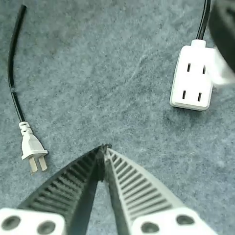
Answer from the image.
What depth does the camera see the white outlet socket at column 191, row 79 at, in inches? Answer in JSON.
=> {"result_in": 7.0}
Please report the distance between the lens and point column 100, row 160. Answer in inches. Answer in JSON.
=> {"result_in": 4.6}
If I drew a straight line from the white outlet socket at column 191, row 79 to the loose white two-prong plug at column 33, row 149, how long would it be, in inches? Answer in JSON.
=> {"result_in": 6.1}
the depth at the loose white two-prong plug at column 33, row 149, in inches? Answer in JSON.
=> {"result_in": 8.1}
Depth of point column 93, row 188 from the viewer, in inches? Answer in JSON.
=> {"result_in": 4.2}
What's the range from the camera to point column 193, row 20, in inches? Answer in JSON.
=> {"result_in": 7.8}
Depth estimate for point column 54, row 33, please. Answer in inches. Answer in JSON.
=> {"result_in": 8.9}
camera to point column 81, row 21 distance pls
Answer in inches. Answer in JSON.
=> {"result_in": 8.6}
